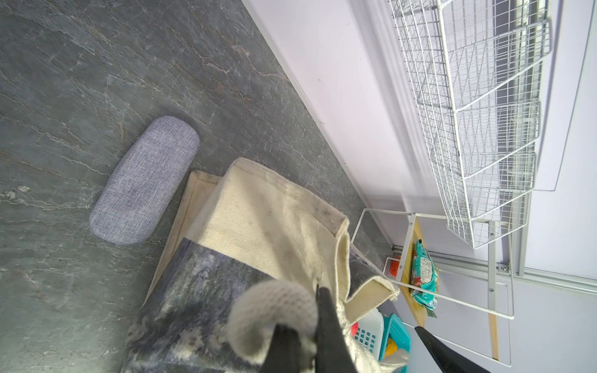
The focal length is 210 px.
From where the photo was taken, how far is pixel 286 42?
448 millimetres

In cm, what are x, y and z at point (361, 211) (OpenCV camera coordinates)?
(20.2, 8.6, 71.1)

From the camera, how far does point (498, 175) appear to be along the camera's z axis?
18.72 inches

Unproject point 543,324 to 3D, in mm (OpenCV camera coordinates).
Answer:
(716, 390, 619)

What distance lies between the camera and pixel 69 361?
0.742ft

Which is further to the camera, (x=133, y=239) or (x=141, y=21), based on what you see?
(x=141, y=21)

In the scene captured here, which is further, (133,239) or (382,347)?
(382,347)

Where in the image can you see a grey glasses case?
(145, 180)

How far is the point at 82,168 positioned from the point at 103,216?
0.061m

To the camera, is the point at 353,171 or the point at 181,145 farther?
the point at 353,171

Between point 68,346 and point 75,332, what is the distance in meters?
0.013

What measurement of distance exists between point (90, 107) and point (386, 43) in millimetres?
452

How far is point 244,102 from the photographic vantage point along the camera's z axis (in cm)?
39.0

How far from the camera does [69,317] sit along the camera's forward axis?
0.745 feet

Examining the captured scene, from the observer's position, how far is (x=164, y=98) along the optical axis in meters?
0.296

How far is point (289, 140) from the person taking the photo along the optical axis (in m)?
0.473

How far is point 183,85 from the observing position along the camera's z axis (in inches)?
12.40

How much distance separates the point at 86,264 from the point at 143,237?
0.062 meters
